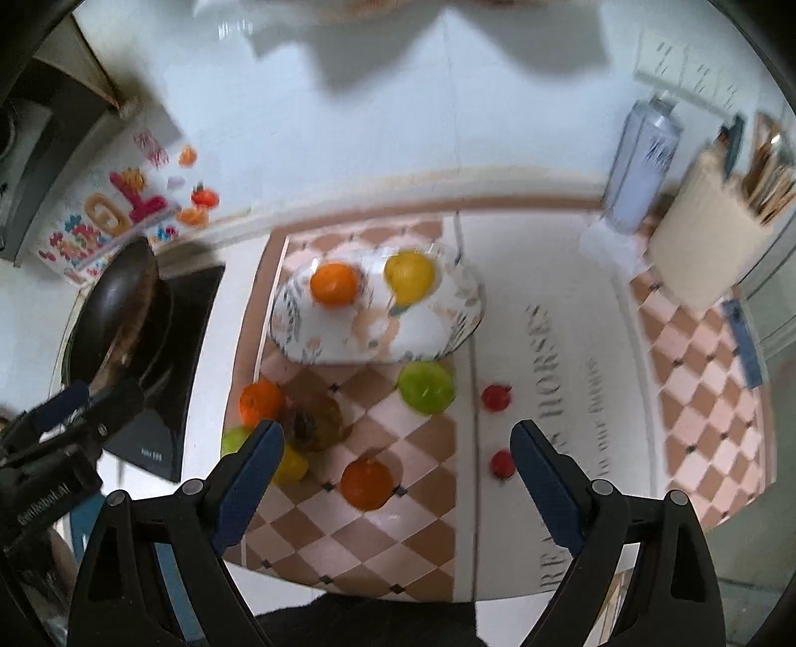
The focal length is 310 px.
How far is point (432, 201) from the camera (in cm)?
46.7
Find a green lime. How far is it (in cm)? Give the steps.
Pixel: (427, 387)
Edge pixels: (405, 366), (446, 407)
Apparent size = sqrt((446 - 405)^2 + (407 - 366)^2) = 58 px
Actual size: about 5.9 cm
Depth = focal length * actual size / apparent size = 310 * 5.9 / 58 = 31.5 cm
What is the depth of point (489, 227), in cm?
42.7
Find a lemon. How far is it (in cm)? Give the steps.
Pixel: (410, 272)
Edge pixels: (399, 251), (422, 298)
Apparent size = sqrt((422 - 399)^2 + (298 - 251)^2) = 52 px
Actual size: about 6.1 cm
Depth = focal length * actual size / apparent size = 310 * 6.1 / 52 = 36.4 cm
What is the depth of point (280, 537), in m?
0.300
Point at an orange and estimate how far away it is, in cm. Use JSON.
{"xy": [261, 400], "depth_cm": 33.0}
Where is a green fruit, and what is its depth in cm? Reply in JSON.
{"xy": [233, 439], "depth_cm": 31.4}
